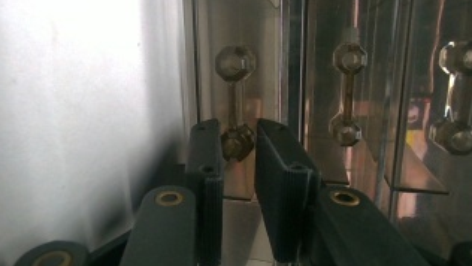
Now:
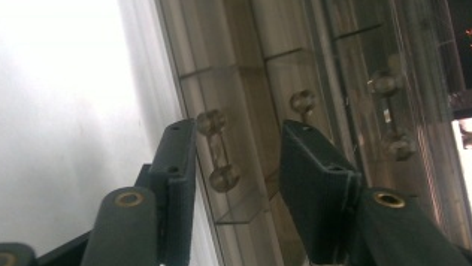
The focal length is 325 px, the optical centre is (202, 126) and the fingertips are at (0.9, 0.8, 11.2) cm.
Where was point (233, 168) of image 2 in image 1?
[250, 130]
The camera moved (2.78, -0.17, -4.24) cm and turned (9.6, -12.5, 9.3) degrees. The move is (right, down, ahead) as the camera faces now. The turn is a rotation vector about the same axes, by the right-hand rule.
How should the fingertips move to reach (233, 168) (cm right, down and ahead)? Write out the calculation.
Match in image 1: (250, 130)
Lens distortion: small
Corrected for the turn = (250, 130) rotated by (-9.6, 12.5, -9.3) degrees = (332, 172)
Parallax in x = 332 - 233 = 99 px
Pixels from centre = 332 - 202 = 130 px
Depth = (focal length * move right - pixels from centre * move ahead) / parallax = (325 * 2.78 - 130 * (-4.24)) / 99 = (903.5 - (-551.2)) / 99 = 1454.7 / 99 = 14.7 cm
Right of the camera = (x - centre x) * depth / focal length = (233 - 202) * 14.7 / 325 = 1.4 cm
Down from the camera = (y - centre y) * depth / focal length = (168 - 126) * 14.7 / 325 = 1.9 cm
Offset = (right, down, depth) - fingertips = (1.4, 1.9, 14.7) - (0.9, 0.8, 11.2) = (0.5, 1.1, 3.5) cm
Between the fingers? no
